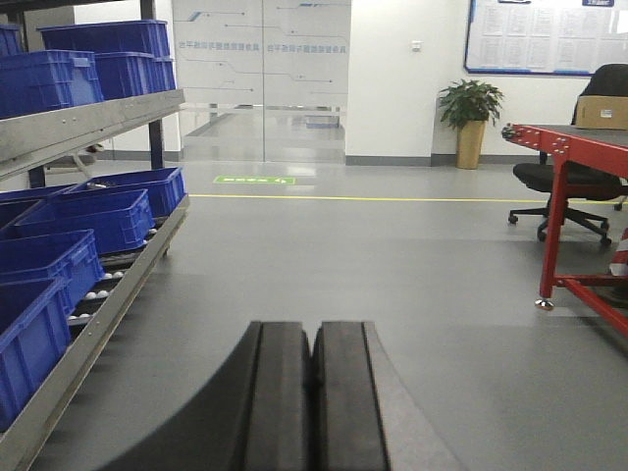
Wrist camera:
**Question:** Work out how far the metal rack at (108, 325) is from the camera's viewpoint. [feet]
**Answer:** Estimated at 4.4 feet.

**Question:** How far is the spot at pixel (284, 338) from where the picture was taken in feet?
**Answer:** Close to 0.3 feet.

**Question:** Estimate the camera's range to the spot at pixel (267, 368). [feet]
**Answer:** Depth: 0.3 feet.

**Question:** Does the spot at pixel (550, 284) or the spot at pixel (463, 434) sit farther from the camera?
**Answer:** The spot at pixel (550, 284) is farther.

**Question:** Please tell me the depth of the spot at pixel (160, 211) as seen from the camera. [feet]
**Answer:** Close to 7.2 feet.

